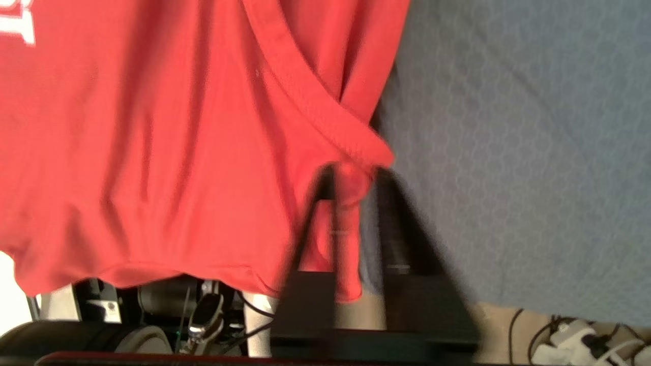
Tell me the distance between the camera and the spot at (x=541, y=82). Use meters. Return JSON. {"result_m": 0.147}
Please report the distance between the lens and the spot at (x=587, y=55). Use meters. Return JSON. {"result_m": 0.143}
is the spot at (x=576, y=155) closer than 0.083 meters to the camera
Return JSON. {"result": false}
